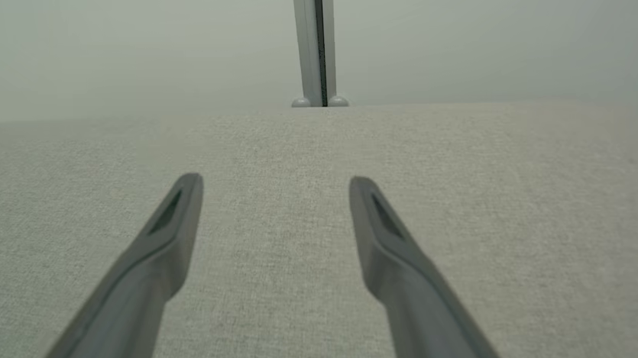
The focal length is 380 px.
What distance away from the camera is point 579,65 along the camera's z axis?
641mm

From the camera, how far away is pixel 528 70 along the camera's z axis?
2.154ft

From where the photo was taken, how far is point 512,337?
0.637 ft

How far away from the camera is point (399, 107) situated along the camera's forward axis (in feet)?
1.365

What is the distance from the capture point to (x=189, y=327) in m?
0.204

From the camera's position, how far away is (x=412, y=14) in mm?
621

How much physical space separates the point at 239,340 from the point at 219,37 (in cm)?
61.0

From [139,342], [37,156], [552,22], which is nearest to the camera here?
[139,342]

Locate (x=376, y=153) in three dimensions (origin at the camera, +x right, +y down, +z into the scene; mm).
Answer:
(49, -23, 331)

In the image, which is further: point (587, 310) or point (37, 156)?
point (37, 156)

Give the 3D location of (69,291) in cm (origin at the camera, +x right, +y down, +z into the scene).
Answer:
(-15.9, 7.2, 22.6)

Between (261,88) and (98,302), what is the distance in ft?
2.300

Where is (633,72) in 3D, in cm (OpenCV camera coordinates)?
(51.3, -17.5, 63.8)

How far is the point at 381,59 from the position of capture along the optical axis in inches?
26.50

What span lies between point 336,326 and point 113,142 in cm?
32.6

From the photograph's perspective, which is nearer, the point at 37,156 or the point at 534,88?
the point at 37,156

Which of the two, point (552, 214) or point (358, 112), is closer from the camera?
point (552, 214)

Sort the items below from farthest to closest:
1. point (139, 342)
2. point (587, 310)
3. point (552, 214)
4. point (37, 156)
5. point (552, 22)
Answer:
point (552, 22)
point (37, 156)
point (552, 214)
point (587, 310)
point (139, 342)

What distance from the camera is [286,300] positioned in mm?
215

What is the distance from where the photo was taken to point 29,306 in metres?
0.219

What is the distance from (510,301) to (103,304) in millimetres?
206

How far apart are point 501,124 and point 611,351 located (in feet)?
0.736

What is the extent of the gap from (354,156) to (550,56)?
502 mm
